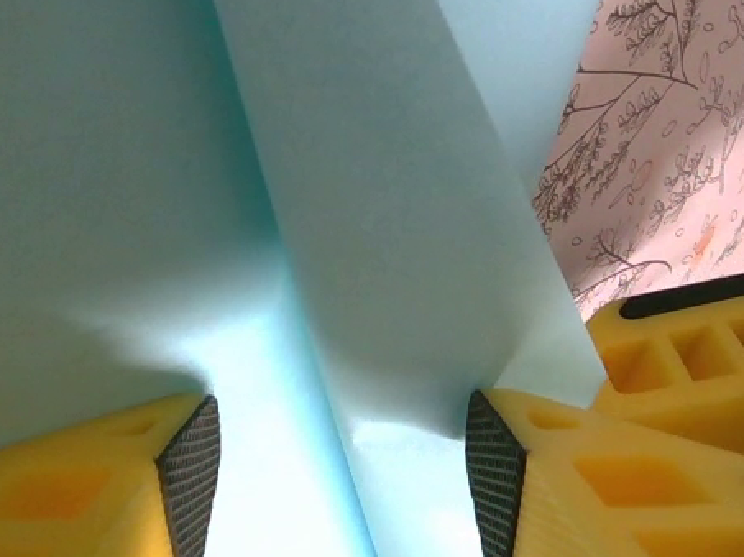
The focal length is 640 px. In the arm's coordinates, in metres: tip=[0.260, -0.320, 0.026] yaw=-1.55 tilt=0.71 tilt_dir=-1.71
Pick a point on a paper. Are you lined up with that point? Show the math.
Paper: at (127, 117)
Going straight down, the gripper lands at: (341, 417)
Error right in the image ≈ -0.018 m
Error up in the image ≈ 0.050 m
Image right, in the arm's axes = (cos(yaw), sin(yaw)) = (cos(-1.55), sin(-1.55)) = (0.021, -1.000)
Image up, in the arm's axes = (-sin(yaw), cos(yaw)) = (1.000, 0.021)
Move = error right × image right + error up × image up = -0.018 × (0.021, -1.000) + 0.050 × (1.000, 0.021) = (0.050, 0.019) m
Goal = tip + move = (0.260, -0.320) + (0.050, 0.019) = (0.310, -0.301) m
Distance to move = √(0.050² + 0.019²) = 0.053 m
Lined up (within 0.02 m)? 0.053 ≥ 0.02, so no
